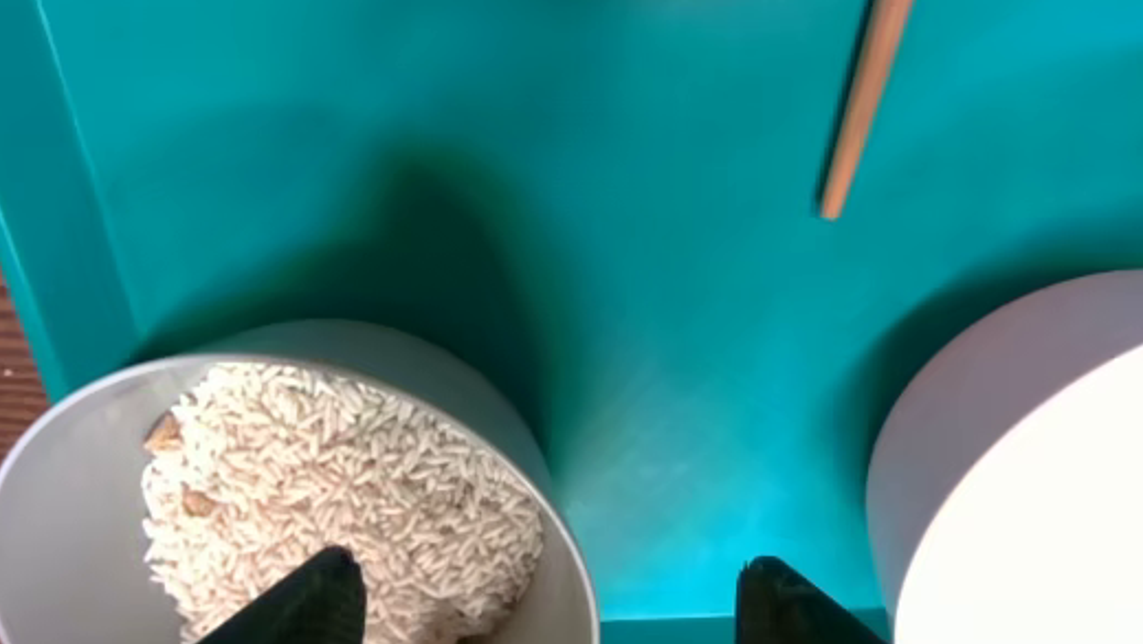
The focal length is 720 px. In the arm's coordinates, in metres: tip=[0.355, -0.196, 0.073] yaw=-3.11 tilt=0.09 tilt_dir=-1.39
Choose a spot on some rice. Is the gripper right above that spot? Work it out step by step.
Rice: pixel (304, 464)
Where the gripper would land: (554, 358)
Gap right in the picture ≈ -0.059 m
Gap up in the picture ≈ -0.025 m
Picture right, in the arm's axes = (cos(yaw), sin(yaw)) = (cos(-3.11), sin(-3.11)) = (-1.000, -0.032)
Picture up, in the arm's axes = (-sin(yaw), cos(yaw)) = (0.032, -1.000)
Move = gap right · picture right + gap up · picture up = -0.059 · (-1.000, -0.032) + (-0.025) · (0.032, -1.000) = (0.058, 0.027) m
New position = tip + move = (0.355, -0.196) + (0.058, 0.027) = (0.413, -0.169) m
Length of the move = √(0.058² + 0.027²) = 0.064 m
Lined up (within 0.02 m)? 0.064 ≥ 0.02, so no
